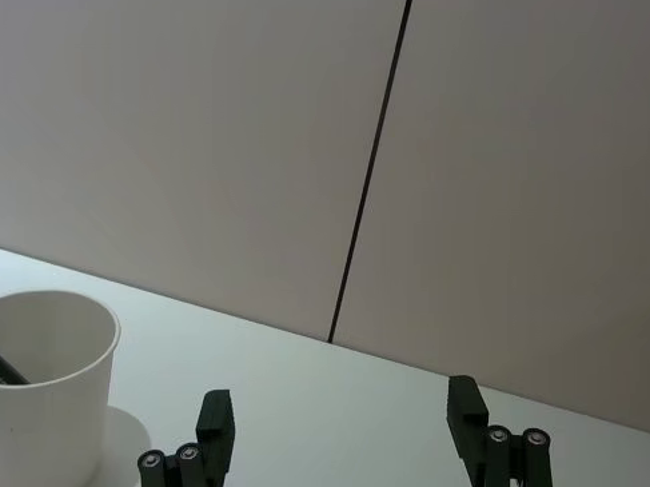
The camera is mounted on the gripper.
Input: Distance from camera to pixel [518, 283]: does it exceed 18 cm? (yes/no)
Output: yes
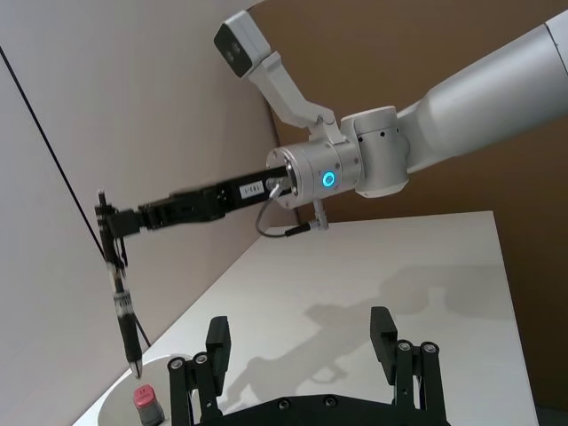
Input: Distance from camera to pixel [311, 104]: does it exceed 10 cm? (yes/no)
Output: yes
